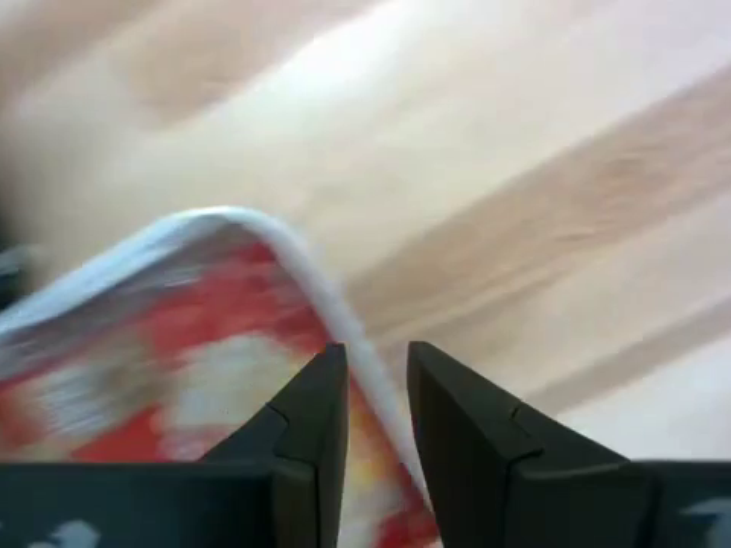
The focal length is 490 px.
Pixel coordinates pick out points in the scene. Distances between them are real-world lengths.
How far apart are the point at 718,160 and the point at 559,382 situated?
114 mm

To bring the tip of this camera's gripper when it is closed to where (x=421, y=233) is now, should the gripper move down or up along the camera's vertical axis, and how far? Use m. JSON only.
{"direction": "up", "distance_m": 0.037}

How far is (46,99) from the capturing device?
19.4 cm

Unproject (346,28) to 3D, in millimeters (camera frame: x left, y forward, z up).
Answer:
(8, 194, 97)

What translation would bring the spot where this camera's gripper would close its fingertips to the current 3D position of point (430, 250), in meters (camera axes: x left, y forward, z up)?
(-0.025, 0.107, 0.030)

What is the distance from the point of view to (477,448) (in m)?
0.068

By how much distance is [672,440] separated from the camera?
244 millimetres

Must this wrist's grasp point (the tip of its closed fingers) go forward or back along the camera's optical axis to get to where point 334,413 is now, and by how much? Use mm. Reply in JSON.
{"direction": "back", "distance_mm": 37}

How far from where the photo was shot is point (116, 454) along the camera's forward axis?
0.707 feet

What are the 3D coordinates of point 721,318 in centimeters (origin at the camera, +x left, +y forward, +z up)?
(-15.8, 22.9, -2.0)

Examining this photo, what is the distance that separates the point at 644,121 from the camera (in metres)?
0.207

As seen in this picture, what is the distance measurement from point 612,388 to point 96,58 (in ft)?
0.879

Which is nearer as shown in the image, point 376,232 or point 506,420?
point 506,420

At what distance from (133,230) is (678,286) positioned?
240 mm

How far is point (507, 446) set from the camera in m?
0.063

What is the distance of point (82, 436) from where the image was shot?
215mm

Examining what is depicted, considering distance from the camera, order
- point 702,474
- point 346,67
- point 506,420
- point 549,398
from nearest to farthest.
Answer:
point 702,474, point 506,420, point 346,67, point 549,398

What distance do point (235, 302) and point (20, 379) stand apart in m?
0.105

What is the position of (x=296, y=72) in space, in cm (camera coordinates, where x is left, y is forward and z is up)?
(2.8, 19.7, 8.1)

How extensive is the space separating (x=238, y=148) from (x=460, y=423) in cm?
16.3

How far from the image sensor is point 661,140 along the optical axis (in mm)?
209

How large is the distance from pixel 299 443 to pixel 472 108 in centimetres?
17.4

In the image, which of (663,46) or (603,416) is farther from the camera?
(603,416)

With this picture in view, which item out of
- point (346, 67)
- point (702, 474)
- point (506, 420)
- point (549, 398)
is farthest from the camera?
point (549, 398)

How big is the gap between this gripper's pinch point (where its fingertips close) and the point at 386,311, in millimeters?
113

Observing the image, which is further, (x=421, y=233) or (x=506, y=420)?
(x=421, y=233)

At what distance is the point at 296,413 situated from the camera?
0.071m
